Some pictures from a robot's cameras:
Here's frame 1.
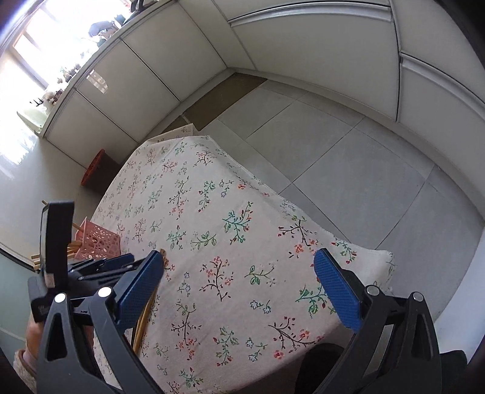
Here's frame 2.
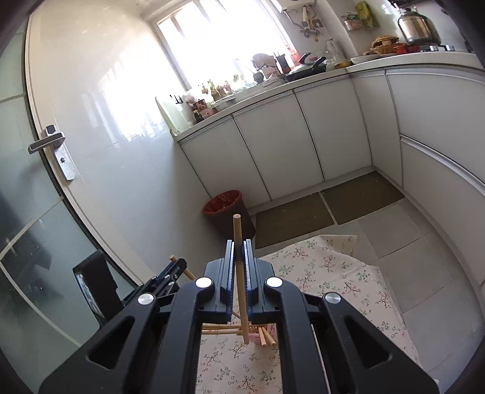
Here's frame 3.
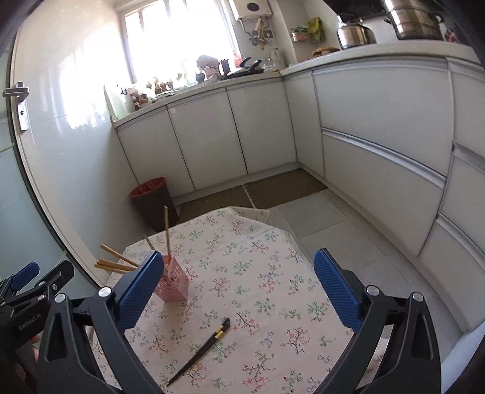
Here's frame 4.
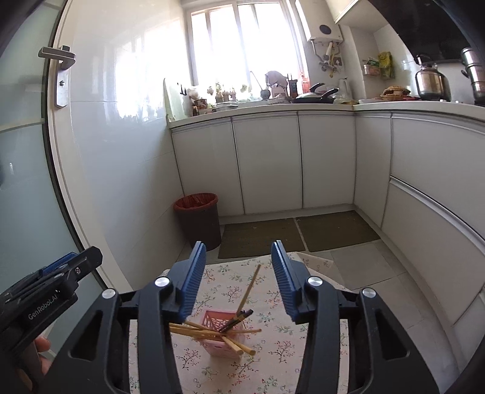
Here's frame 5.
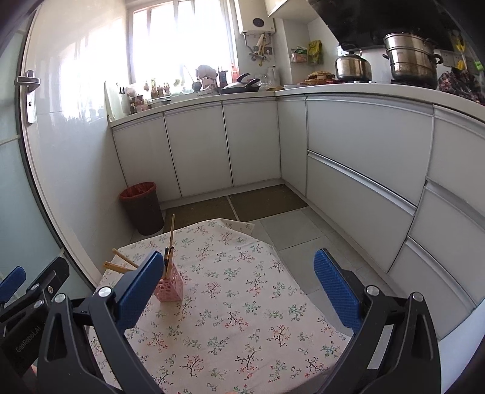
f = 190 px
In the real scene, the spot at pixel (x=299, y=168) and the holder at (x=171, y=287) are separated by one hundred four centimetres, point to point.
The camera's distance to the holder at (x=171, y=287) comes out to forty centimetres.
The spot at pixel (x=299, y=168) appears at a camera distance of one hundred seventeen centimetres.
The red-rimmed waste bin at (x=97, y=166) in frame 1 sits eighty-one centimetres from the camera.
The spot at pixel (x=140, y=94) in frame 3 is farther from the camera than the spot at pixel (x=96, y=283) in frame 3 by ninety-two centimetres.
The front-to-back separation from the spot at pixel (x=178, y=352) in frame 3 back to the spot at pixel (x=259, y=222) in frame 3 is thirty-one centimetres.
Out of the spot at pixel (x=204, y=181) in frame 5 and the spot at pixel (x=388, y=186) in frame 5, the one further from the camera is the spot at pixel (x=204, y=181) in frame 5.
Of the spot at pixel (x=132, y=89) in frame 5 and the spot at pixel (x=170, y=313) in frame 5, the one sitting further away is the spot at pixel (x=132, y=89) in frame 5.
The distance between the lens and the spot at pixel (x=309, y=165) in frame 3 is one hundred twenty-one centimetres.
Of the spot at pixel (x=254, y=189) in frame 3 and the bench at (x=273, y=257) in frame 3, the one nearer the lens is the bench at (x=273, y=257) in frame 3.
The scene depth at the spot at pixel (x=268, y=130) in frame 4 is one hundred five centimetres.
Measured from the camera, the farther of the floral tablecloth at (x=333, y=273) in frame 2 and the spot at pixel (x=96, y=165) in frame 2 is the spot at pixel (x=96, y=165) in frame 2.
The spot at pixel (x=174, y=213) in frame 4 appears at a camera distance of one hundred nine centimetres.
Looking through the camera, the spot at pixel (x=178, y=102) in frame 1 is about one hundred eight centimetres away.
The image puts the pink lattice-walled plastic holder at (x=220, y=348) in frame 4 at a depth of twenty-six centimetres.
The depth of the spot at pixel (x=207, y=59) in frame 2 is one hundred thirty-eight centimetres.
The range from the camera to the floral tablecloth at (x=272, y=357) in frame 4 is twenty-eight centimetres.
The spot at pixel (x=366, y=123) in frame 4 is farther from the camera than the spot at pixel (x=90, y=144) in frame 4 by thirty-nine centimetres.
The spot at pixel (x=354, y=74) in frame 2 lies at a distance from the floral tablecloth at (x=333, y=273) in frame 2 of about one hundred six centimetres.
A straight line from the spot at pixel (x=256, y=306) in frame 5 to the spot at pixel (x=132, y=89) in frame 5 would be one hundred ninety centimetres long.
